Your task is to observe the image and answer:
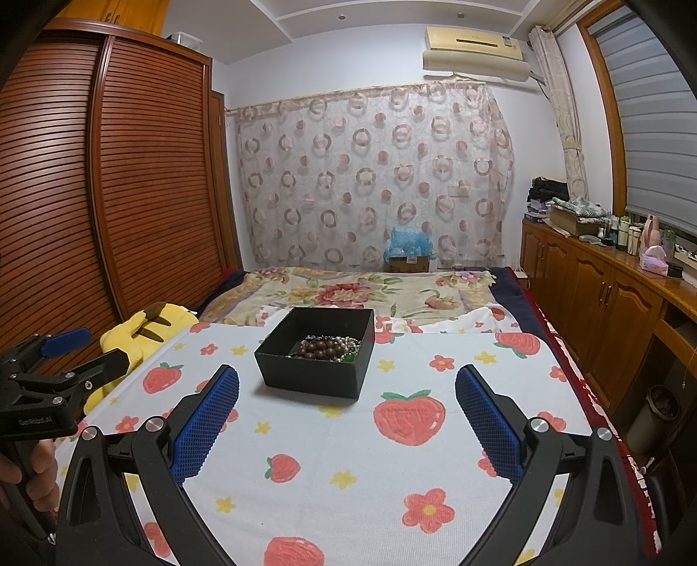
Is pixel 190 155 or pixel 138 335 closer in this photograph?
pixel 138 335

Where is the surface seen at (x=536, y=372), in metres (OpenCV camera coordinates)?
(0.255, 0.107, 0.285)

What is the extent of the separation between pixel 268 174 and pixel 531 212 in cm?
223.1

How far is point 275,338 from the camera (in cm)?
36.0

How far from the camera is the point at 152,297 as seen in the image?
880mm

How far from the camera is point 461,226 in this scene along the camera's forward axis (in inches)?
77.33

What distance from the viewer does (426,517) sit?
157 millimetres

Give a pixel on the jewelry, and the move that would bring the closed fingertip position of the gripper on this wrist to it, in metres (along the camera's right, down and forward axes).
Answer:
[329, 347], offset (-0.026, 0.038, 0.236)

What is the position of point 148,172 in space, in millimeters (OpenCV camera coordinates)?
(-818, -498, 795)

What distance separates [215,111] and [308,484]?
2563 millimetres

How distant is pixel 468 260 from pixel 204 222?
1.91m

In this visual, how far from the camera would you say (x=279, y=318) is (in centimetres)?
98.6

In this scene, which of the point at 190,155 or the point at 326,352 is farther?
the point at 190,155

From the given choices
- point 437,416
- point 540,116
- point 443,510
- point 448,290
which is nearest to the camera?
point 443,510

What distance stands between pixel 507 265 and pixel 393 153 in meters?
1.33

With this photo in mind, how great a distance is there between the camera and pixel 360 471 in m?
0.21

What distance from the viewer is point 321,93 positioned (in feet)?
5.74

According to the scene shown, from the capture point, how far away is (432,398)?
0.29m

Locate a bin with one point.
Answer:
(658, 418)
